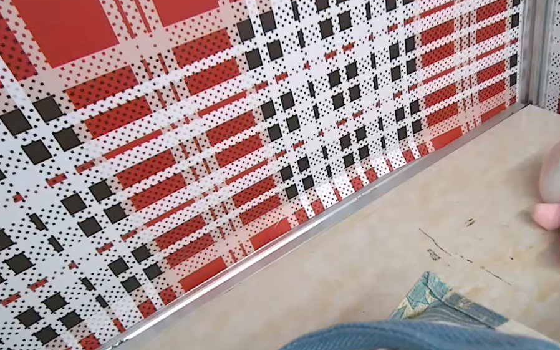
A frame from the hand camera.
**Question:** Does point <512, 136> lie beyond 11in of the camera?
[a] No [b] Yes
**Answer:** [b]

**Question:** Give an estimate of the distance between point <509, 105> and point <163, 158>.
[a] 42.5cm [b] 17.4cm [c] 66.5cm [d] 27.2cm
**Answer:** [c]

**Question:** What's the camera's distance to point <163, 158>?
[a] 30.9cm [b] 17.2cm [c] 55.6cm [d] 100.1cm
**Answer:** [c]

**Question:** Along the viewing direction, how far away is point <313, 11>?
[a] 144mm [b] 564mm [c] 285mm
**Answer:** [b]

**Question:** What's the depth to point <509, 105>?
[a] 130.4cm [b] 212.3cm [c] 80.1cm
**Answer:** [c]

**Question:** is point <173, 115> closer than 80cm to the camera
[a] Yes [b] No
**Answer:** [a]

